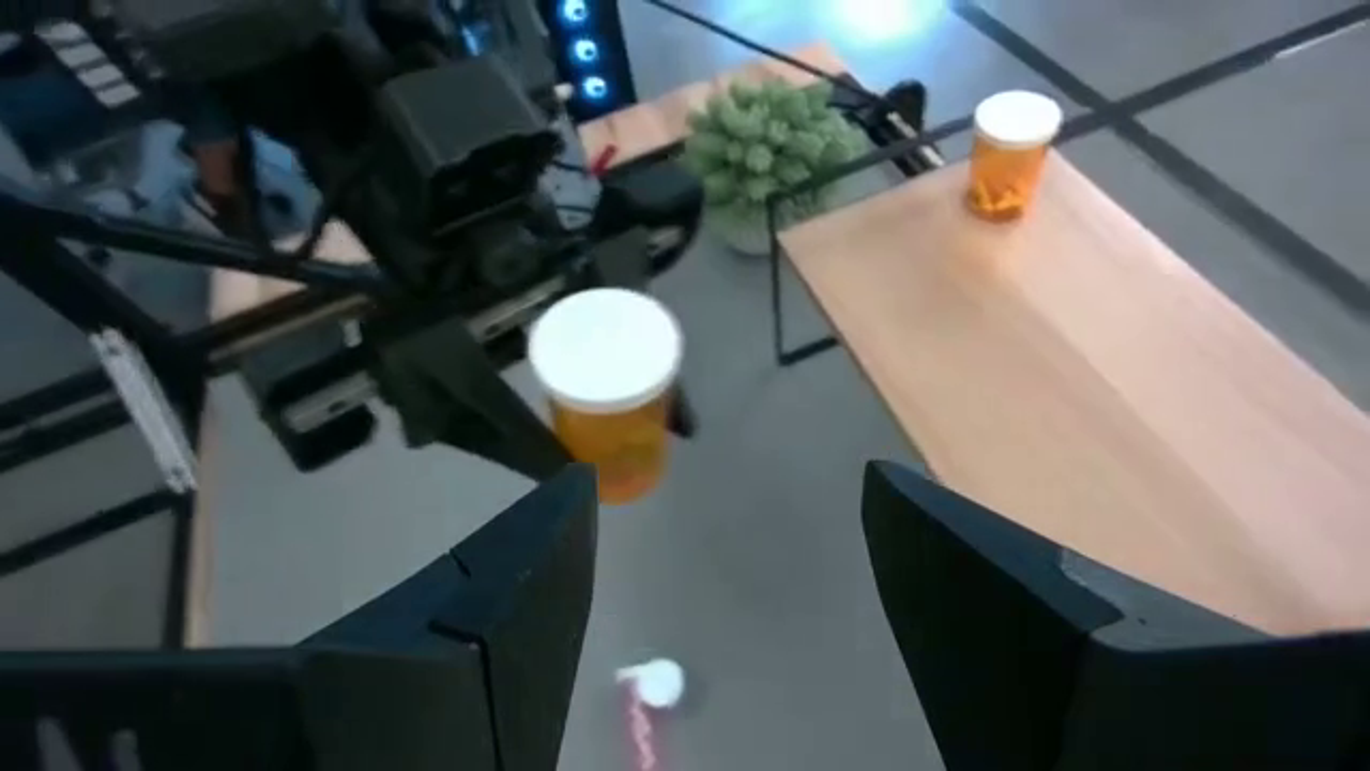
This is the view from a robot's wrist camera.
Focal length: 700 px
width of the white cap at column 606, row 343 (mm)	46
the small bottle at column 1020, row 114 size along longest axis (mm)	73
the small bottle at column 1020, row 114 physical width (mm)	41
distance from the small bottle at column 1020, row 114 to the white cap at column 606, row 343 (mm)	315
